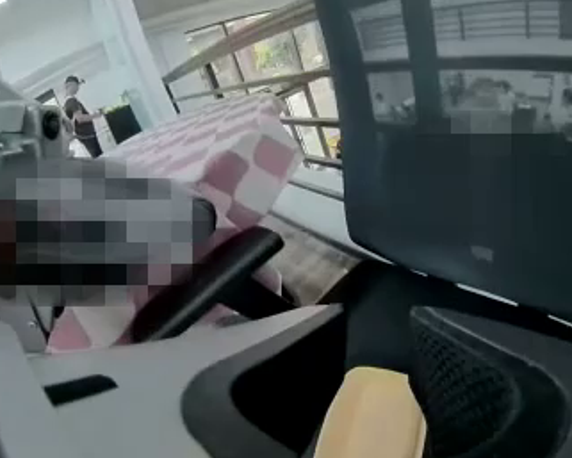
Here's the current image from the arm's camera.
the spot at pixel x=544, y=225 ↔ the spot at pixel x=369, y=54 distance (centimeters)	30.0
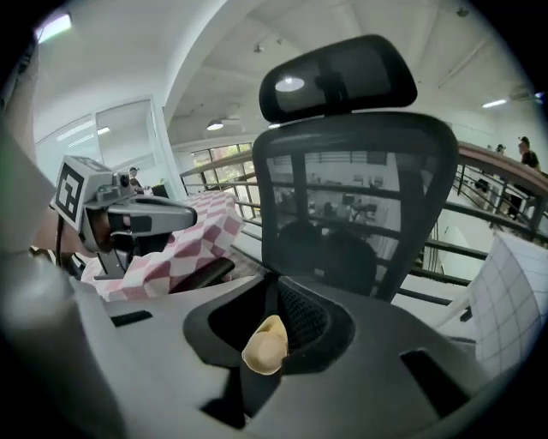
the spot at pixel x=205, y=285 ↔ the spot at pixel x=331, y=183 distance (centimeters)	45.9
